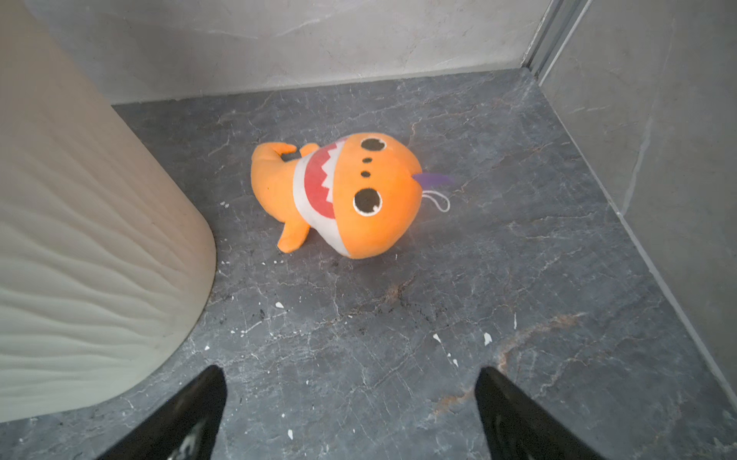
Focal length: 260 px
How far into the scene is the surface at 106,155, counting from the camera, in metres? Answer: roughly 0.163 metres
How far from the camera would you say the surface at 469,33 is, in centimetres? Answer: roughly 41.3 centimetres
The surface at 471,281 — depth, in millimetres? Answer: roughly 273 millimetres
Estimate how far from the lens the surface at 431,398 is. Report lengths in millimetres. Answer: roughly 228 millimetres
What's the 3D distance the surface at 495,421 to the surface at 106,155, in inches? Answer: roughly 9.4 inches
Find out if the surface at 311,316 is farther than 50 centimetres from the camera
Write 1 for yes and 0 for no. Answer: 0
